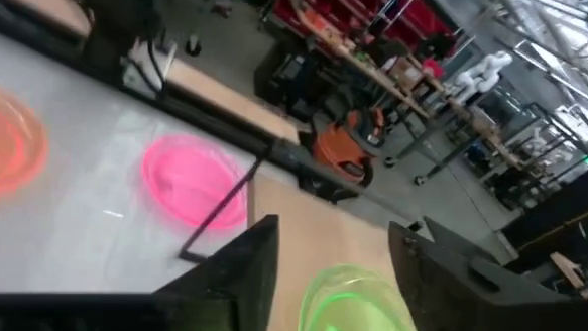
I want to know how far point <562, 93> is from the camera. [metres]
approx. 4.354m
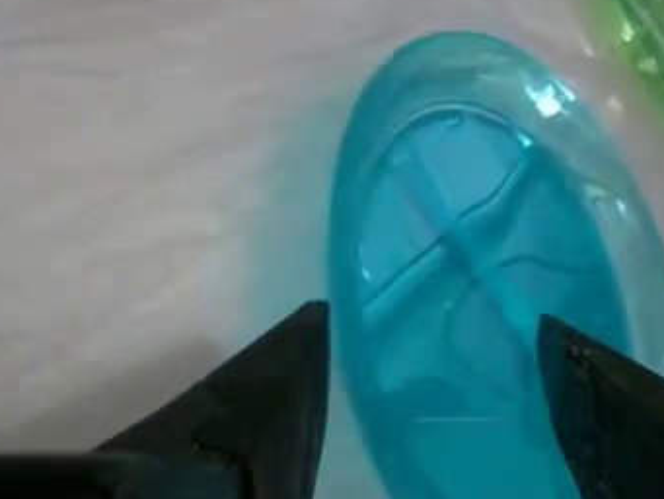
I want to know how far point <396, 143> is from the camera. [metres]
approx. 0.160m
